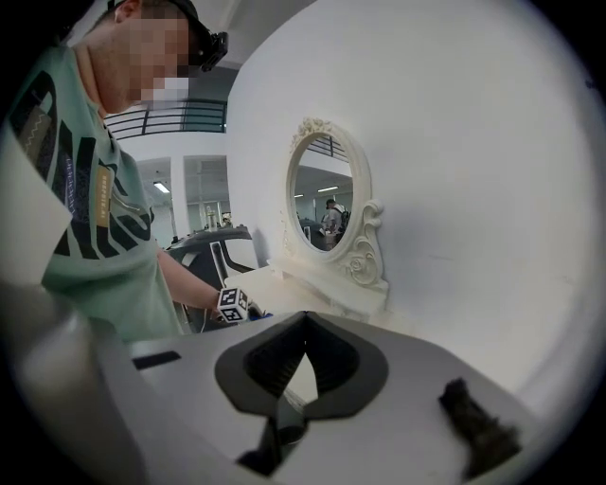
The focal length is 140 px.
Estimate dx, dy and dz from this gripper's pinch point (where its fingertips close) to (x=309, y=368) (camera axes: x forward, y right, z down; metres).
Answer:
(0.215, 0.016, 0.292)

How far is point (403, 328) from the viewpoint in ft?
1.327

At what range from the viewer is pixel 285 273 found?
856 mm

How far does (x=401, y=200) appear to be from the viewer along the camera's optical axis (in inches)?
16.00

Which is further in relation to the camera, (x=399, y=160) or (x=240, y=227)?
(x=240, y=227)

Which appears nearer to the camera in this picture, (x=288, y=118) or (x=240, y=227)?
(x=288, y=118)

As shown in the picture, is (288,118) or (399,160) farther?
(288,118)

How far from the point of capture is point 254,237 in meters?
1.515

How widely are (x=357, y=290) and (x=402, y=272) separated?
18.5 centimetres

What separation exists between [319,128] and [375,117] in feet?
0.795

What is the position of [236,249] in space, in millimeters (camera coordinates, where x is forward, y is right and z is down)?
(1081, -556, 56)

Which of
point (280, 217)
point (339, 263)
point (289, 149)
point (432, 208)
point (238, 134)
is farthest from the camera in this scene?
point (238, 134)

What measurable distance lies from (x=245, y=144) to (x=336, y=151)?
52.57 inches

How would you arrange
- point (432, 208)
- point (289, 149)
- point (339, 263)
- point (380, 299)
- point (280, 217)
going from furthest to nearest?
1. point (280, 217)
2. point (289, 149)
3. point (339, 263)
4. point (380, 299)
5. point (432, 208)

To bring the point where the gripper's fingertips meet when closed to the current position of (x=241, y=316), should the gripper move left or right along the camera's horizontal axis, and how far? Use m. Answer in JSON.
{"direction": "left", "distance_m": 0.174}

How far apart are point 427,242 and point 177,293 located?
74.4 cm

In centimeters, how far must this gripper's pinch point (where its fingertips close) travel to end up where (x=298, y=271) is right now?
66.2

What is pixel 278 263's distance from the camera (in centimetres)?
88.8

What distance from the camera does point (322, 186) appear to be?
2.184 feet

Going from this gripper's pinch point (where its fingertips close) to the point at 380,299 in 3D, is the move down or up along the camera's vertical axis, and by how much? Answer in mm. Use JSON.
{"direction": "down", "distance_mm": 150}

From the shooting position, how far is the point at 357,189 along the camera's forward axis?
18.85 inches

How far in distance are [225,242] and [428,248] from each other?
1.182m

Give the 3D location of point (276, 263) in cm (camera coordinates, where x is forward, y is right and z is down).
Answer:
(89.2, -18.3, 13.4)

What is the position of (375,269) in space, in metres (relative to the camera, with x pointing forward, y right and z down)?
(0.492, 0.255, 0.099)

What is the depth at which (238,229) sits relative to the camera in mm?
1174

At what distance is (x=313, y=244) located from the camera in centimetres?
79.2

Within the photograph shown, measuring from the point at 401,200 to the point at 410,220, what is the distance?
71 mm
